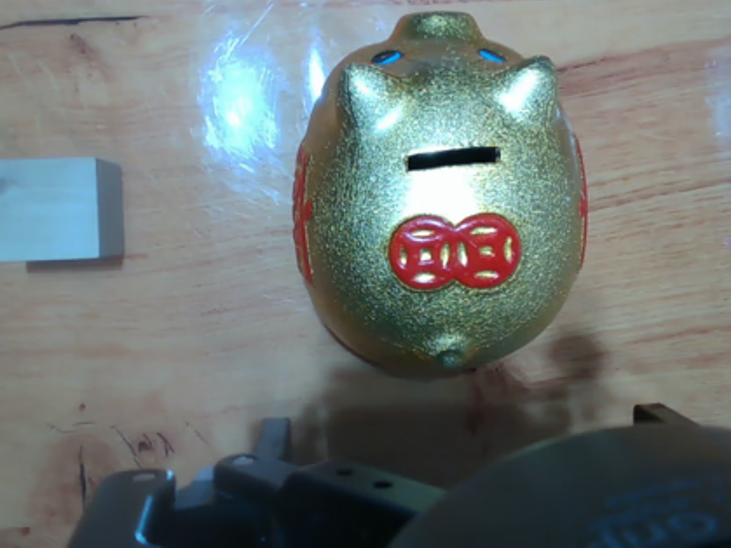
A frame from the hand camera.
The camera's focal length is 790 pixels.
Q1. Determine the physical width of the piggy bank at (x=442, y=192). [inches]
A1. 4.9

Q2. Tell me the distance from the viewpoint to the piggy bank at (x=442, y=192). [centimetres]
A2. 30.5

